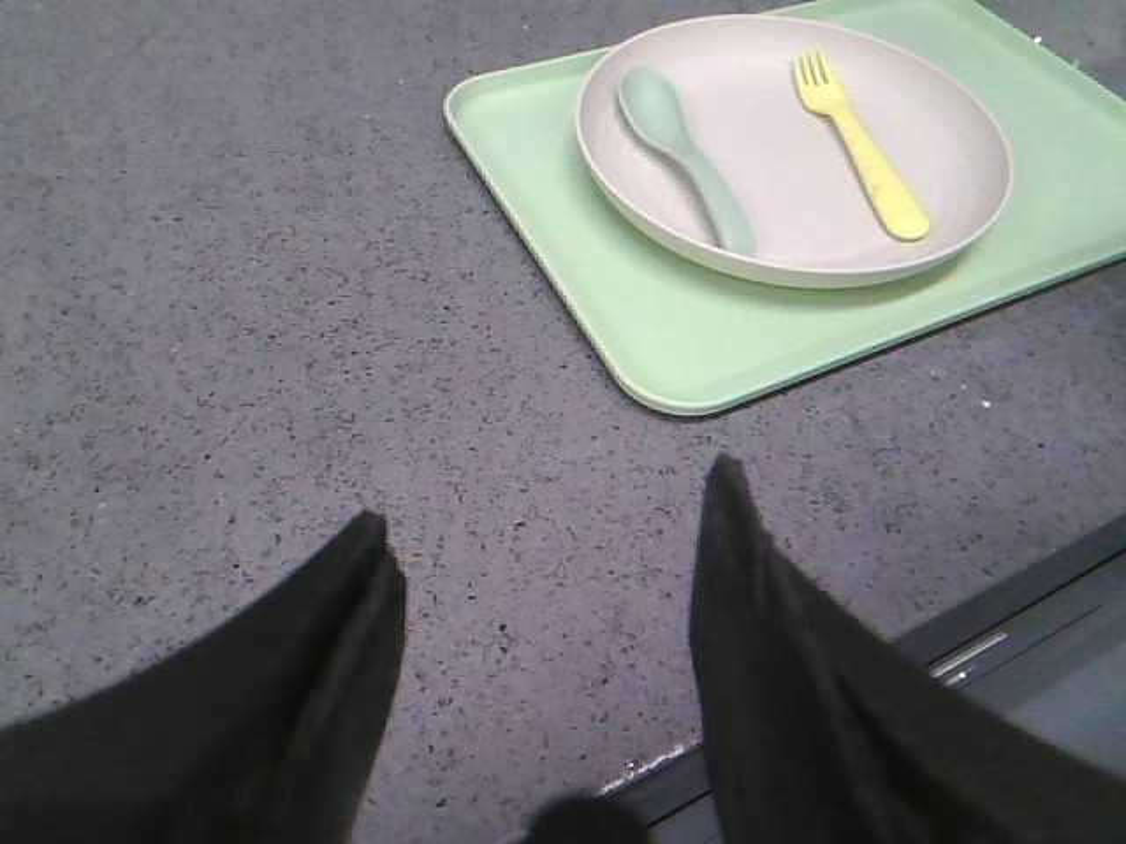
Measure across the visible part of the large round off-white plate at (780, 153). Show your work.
True size ≈ 21.8 cm
Opposite edges: (577, 121), (1011, 183)
Size in the image = √((1011 − 577)² + (183 − 121)²) = 438 px
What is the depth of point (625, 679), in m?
0.29
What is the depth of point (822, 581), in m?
0.32
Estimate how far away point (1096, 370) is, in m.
0.39
